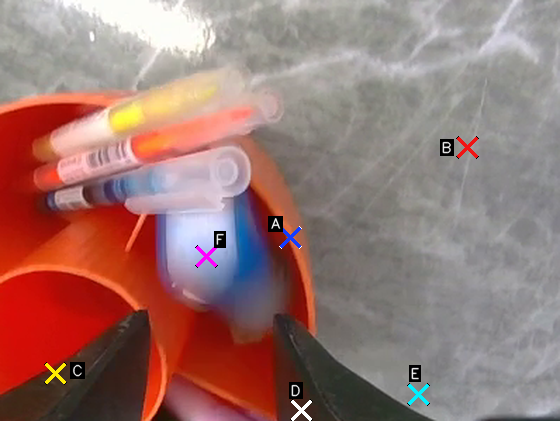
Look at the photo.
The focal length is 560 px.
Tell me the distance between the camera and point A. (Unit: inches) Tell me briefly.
Point A is at a depth of 6.4 inches.
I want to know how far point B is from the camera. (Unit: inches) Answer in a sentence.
In camera coordinates, point B has a depth of 9.9 inches.
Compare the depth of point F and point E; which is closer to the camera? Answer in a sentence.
Checking point F against point E, the one with less depth is point F.
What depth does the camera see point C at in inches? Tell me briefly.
Point C is at a depth of 3.7 inches.
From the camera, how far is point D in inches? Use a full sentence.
The distance from the camera to point D comes out to 3.5 inches.
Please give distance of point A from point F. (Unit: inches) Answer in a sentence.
In the real scene, point A and point F are separated by 1.0 inches, point to point.
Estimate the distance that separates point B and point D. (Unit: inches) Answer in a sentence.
In the real scene, point B and point D are separated by 7.5 inches, point to point.
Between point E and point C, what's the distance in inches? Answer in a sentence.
The segment joining point E and point C has a length of 8.8 inches.
